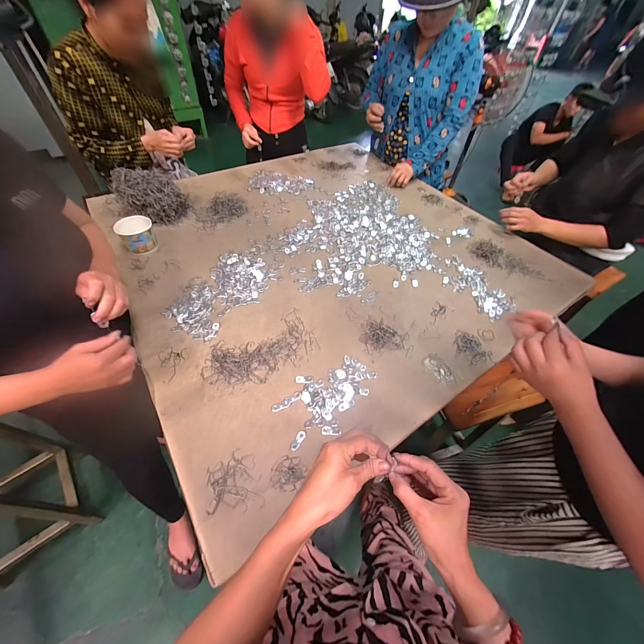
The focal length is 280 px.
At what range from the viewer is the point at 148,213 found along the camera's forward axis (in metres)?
0.891

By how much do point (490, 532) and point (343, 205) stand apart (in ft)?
3.355

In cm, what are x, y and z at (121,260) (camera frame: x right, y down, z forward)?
(-57.8, -17.8, 81.6)

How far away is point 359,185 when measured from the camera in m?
1.170

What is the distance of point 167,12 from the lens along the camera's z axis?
129.8 centimetres

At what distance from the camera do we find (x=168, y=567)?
97.6cm

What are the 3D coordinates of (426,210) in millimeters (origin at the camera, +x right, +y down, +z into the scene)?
(395, -420, 1068)

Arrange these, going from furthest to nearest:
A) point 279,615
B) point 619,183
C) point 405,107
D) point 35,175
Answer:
point 405,107 > point 619,183 > point 35,175 > point 279,615

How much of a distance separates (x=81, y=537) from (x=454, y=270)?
1.572 m

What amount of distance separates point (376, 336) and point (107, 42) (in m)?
1.210

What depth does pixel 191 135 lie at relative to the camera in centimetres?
112.3

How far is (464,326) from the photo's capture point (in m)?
0.726

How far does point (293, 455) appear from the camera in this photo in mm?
511

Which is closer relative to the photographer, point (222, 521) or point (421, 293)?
point (222, 521)

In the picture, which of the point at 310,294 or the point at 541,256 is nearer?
the point at 310,294

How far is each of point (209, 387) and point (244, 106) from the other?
1362 millimetres

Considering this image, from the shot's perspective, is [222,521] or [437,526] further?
[222,521]

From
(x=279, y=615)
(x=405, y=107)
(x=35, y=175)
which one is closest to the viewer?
(x=279, y=615)

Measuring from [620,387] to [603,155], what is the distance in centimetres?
84.6

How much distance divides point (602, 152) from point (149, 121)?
1.600 meters

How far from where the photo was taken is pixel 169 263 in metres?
0.820

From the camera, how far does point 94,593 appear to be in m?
0.908

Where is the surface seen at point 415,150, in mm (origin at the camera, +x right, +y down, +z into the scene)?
(386, -707, 1167)
